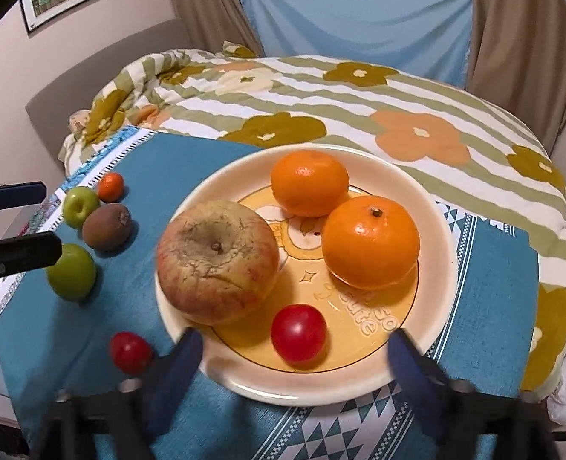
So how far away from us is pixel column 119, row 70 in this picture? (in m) Approx. 1.030 m.
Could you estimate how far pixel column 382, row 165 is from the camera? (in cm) Approx. 19.7 cm.
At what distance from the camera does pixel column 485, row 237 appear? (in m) Approx. 0.171 m.
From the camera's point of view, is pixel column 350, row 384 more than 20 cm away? No.
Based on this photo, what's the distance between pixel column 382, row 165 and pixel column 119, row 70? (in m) Approx. 1.542 m.
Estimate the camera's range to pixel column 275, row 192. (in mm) Approx. 193 mm.
